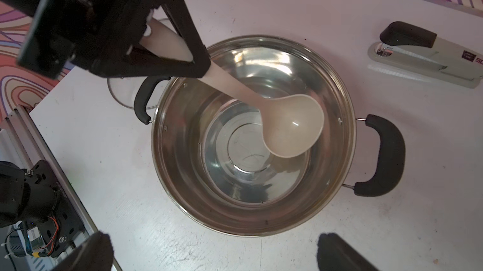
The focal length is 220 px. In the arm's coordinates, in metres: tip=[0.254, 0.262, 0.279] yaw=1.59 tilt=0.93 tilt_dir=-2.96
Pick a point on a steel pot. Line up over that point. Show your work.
Steel pot: pixel (249, 192)
Spot straight below the gripper: (250, 239)
Gap right in the picture ≈ -0.009 m
Gap up in the picture ≈ 0.063 m
Picture right, in the arm's axes = (cos(yaw), sin(yaw)) = (cos(1.59), sin(1.59)) = (-0.019, 1.000)
Picture up, in the arm's axes = (-sin(yaw), cos(yaw)) = (-1.000, -0.019)
Move = gap right × picture right + gap up × picture up = -0.009 × (-0.019, 1.000) + 0.063 × (-1.000, -0.019) = (-0.063, -0.010) m
Goal = tip + move = (0.254, 0.262) + (-0.063, -0.010) = (0.191, 0.252) m
Length of the move = √((-0.063)² + (-0.010)²) = 0.064 m
Lined up before the move (within 0.02 m)? 0.064 ≥ 0.02, so no
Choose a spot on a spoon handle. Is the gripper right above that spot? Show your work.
Spoon handle: pixel (219, 79)
Spot straight below the gripper: (250, 239)
Gap right in the picture ≈ -0.012 m
Gap up in the picture ≈ 0.118 m
Picture right, in the arm's axes = (cos(yaw), sin(yaw)) = (cos(1.59), sin(1.59)) = (-0.019, 1.000)
Picture up, in the arm's axes = (-sin(yaw), cos(yaw)) = (-1.000, -0.019)
Move = gap right × picture right + gap up × picture up = -0.012 × (-0.019, 1.000) + 0.118 × (-1.000, -0.019) = (-0.118, -0.014) m
Goal = tip + move = (0.254, 0.262) + (-0.118, -0.014) = (0.136, 0.248) m
Length of the move = √((-0.118)² + (-0.014)²) = 0.119 m
Lined up (within 0.02 m)? 0.119 ≥ 0.02, so no
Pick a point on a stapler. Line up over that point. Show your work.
Stapler: pixel (411, 48)
Spot straight below the gripper: (250, 239)
Gap right in the picture ≈ 0.264 m
Gap up in the picture ≈ 0.254 m
Picture right, in the arm's axes = (cos(yaw), sin(yaw)) = (cos(1.59), sin(1.59)) = (-0.019, 1.000)
Picture up, in the arm's axes = (-sin(yaw), cos(yaw)) = (-1.000, -0.019)
Move = gap right × picture right + gap up × picture up = 0.264 × (-0.019, 1.000) + 0.254 × (-1.000, -0.019) = (-0.259, 0.259) m
Goal = tip + move = (0.254, 0.262) + (-0.259, 0.259) = (-0.005, 0.521) m
Length of the move = √((-0.259)² + 0.259²) = 0.366 m
Lined up before the move (within 0.02 m)? 0.366 ≥ 0.02, so no
